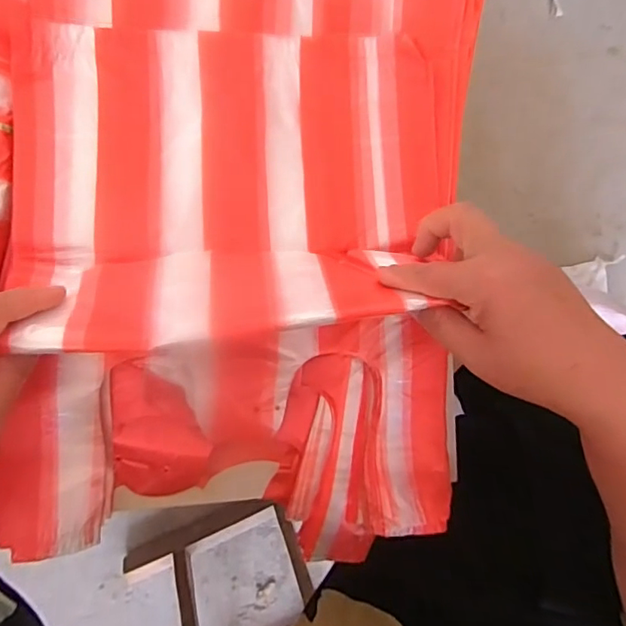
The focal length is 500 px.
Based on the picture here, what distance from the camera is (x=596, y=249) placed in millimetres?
938

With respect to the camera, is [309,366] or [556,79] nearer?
[309,366]

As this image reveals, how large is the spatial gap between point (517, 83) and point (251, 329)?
33.46 inches

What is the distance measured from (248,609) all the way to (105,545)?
24.0 cm

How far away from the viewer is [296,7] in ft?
1.155

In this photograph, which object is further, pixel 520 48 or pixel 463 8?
pixel 520 48

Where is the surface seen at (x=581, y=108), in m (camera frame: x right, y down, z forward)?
(0.517, -0.397, 0.902)

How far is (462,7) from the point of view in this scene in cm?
36.3

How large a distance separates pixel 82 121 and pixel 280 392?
0.787 ft

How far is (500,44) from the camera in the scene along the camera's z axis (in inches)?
34.32

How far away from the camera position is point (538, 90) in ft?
2.938

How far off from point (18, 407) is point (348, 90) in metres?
0.323

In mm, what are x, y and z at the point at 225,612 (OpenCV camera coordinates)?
(-132, 445, 853)

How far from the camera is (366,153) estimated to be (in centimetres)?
37.8

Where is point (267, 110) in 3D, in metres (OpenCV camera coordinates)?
(-0.034, -0.153, 0.354)

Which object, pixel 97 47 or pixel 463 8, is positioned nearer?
pixel 97 47

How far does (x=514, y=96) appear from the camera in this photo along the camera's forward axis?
2.924 ft

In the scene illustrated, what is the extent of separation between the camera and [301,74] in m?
0.357

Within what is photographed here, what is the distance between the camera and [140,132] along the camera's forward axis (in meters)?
0.347

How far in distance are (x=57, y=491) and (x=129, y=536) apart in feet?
1.710

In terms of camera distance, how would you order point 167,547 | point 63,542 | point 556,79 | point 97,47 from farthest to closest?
point 556,79 > point 167,547 > point 63,542 > point 97,47

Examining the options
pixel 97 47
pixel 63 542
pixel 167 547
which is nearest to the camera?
pixel 97 47

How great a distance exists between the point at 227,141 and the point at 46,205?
5.21 inches
